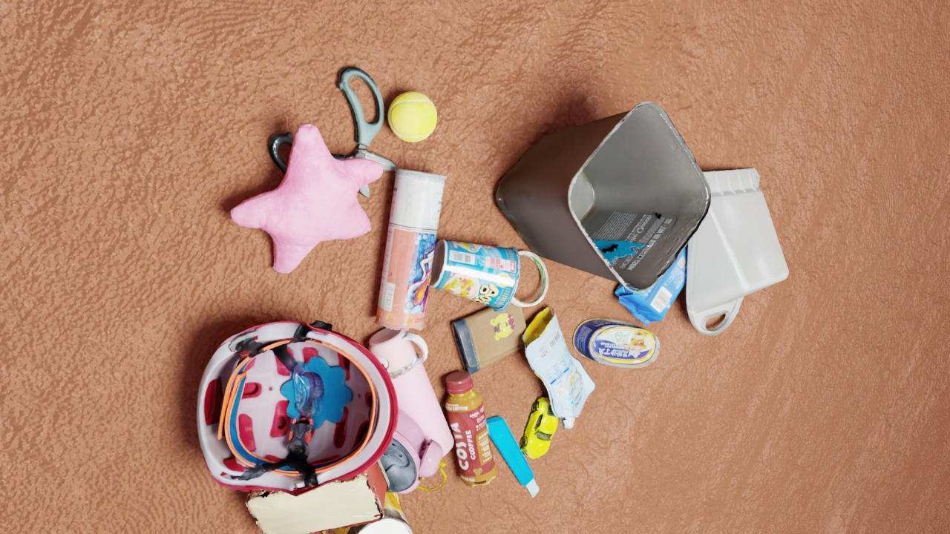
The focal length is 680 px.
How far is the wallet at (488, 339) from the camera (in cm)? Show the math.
Edge pixels: (458, 348), (525, 322)
Real span across the line of sight ~ 11.0 cm
Apparent span = sqrt((525 - 458)**2 + (348 - 322)**2) = 72 px
Depth = focal length * real span / apparent span = 680 * 11.0 / 72 = 103.9 cm
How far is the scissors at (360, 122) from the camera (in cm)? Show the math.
Edge pixels: (274, 163), (394, 163)
Real span across the line of sight ~ 15.8 cm
Apparent span = 394 - 274 = 120 px
Depth = focal length * real span / apparent span = 680 * 15.8 / 120 = 89.5 cm
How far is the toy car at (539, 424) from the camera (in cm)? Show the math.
Edge pixels: (548, 398), (527, 457)
Real span across the line of sight ~ 10.3 cm
Apparent span = sqrt((548 - 527)**2 + (457 - 398)**2) = 63 px
Depth = focal length * real span / apparent span = 680 * 10.3 / 63 = 111.2 cm
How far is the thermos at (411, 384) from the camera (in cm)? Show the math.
Edge pixels: (396, 330), (443, 454)
Real span across the line of sight ~ 18.9 cm
Apparent span = sqrt((443 - 396)**2 + (454 - 330)**2) = 133 px
Depth = focal length * real span / apparent span = 680 * 18.9 / 133 = 96.6 cm
